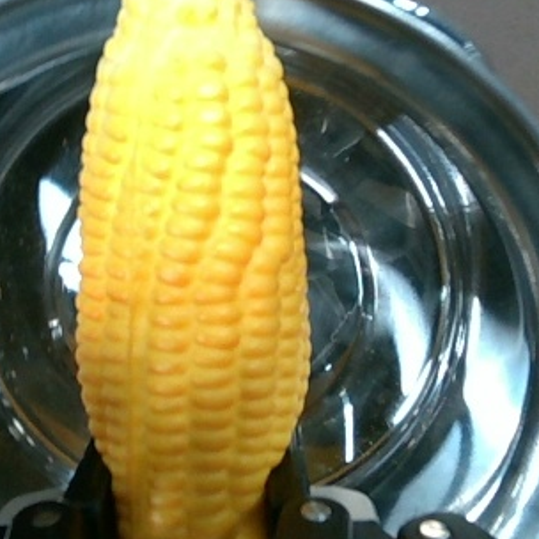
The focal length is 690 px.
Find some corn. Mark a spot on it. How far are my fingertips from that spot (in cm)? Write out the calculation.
Where the fingertips would meet: at (198, 452), depth ≈ 16.4 cm
Corn: at (190, 281), depth ≈ 13.2 cm
Ahead = object depth − fingertip depth = 13.2 − 16.4 = -3.2 cm
Right of the fingertips ≈ 0.1 cm
Down from the fingertips ≈ -4.5 cm
Straight-line distance = √(ahead² + right² + down²) = √((-3.2)² + 0.1² + (-4.5)²) = 5.5 cm
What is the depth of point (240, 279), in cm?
13.3
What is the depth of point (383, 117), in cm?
20.9
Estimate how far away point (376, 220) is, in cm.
25.9
